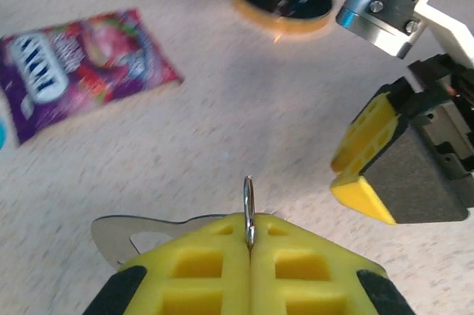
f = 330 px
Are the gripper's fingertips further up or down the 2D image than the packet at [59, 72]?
down

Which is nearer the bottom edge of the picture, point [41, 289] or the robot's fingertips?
point [41, 289]

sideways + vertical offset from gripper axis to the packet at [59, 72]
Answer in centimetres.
18.7 centimetres to the left, 4.0 centimetres down

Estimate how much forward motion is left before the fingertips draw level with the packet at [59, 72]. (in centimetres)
23.1 centimetres

